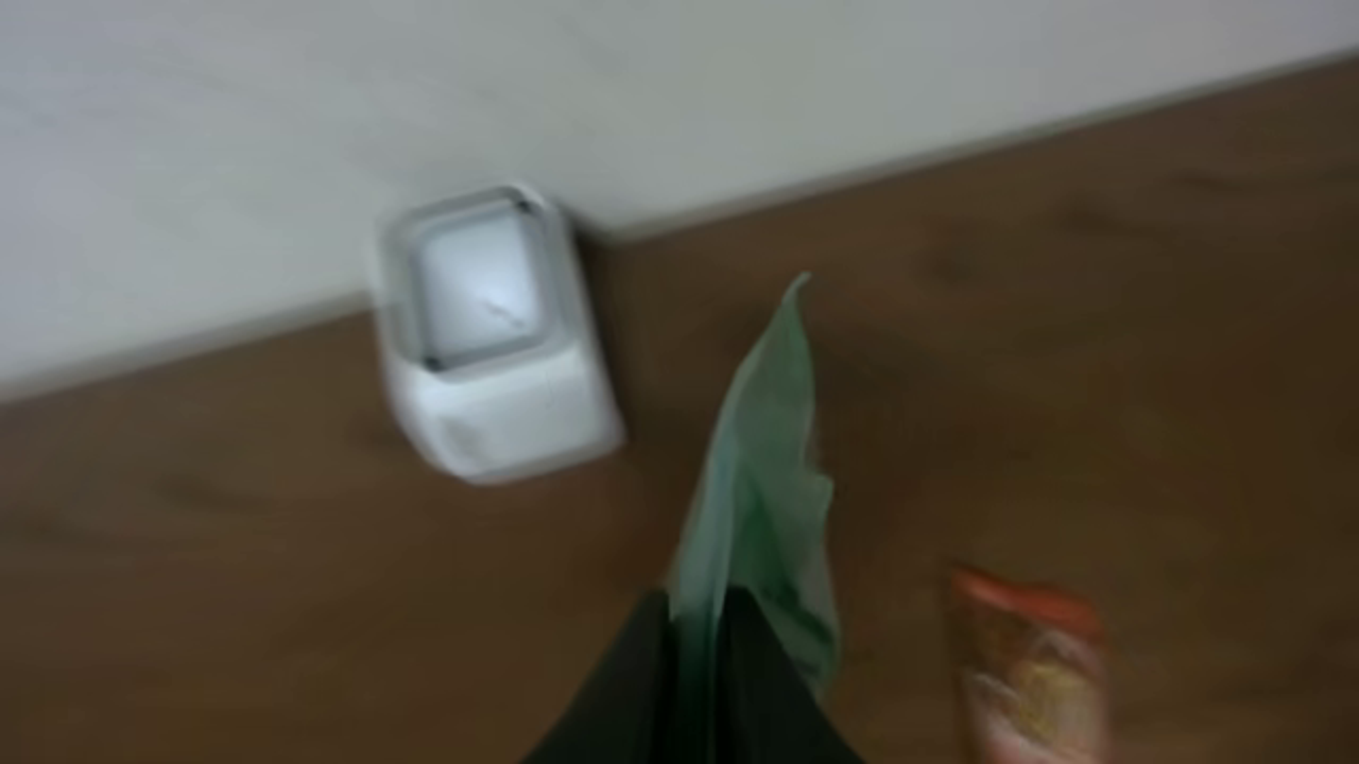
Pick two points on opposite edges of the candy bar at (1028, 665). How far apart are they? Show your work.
Real span ≈ 6.2 cm
Edges: (954, 665), (1107, 665)
Apparent span = 1107 - 954 = 153 px
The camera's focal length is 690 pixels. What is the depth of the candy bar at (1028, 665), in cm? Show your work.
Depth = focal length * real span / apparent span = 690 * 6.2 / 153 = 28.0 cm
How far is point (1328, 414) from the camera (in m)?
0.33
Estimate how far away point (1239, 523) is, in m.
0.31
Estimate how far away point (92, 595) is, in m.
0.33
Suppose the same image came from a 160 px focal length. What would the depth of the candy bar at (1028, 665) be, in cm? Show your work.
Depth = focal length * real span / apparent span = 160 * 6.2 / 153 = 6.5 cm
